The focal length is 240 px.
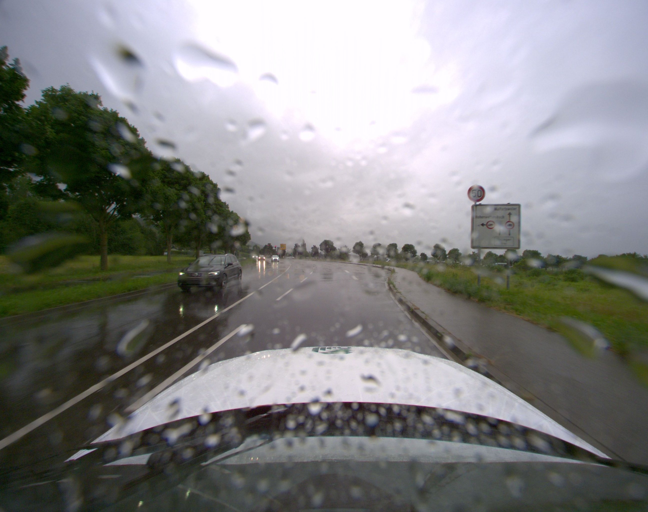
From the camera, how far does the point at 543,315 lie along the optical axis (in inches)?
201

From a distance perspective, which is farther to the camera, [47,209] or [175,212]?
[47,209]

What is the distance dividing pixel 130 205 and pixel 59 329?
1299 centimetres

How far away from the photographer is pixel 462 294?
26.7 feet

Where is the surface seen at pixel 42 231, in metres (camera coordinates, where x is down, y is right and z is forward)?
(-3.92, -48.95, 41.47)

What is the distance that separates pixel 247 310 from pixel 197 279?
5.53m

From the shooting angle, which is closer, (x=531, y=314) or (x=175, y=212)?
(x=531, y=314)

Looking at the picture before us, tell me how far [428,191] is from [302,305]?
235 inches

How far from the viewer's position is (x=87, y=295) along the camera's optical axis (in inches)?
311

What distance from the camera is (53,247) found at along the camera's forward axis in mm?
42850

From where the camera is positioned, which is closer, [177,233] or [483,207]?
[483,207]

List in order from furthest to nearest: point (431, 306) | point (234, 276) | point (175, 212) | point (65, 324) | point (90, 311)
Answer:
point (175, 212)
point (234, 276)
point (90, 311)
point (65, 324)
point (431, 306)

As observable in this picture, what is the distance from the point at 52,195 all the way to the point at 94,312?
1277 centimetres

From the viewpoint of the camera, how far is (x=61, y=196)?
16006mm

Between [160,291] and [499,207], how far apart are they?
14.8 metres

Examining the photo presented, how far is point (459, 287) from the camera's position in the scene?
8.32 metres

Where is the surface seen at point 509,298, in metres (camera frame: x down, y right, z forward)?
(1.16, 4.80, 6.43)

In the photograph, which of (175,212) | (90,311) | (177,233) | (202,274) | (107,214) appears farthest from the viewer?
(177,233)

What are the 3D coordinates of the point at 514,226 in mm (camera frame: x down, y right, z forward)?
(-938, 6206, 8094)

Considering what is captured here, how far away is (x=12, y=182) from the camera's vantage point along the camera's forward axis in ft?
37.8

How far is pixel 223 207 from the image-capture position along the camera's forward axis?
35.9m

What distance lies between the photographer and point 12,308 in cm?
581

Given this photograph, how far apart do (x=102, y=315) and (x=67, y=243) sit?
58.9 m
